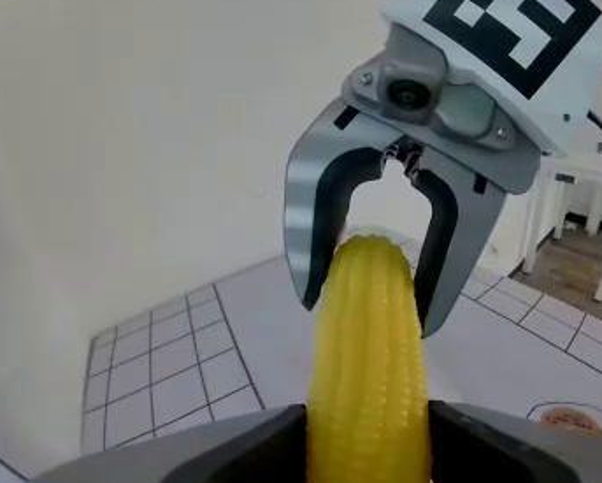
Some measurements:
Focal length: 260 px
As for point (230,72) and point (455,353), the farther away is point (230,72).
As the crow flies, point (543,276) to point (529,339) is 1587 mm.
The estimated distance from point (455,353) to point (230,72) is 518 mm.
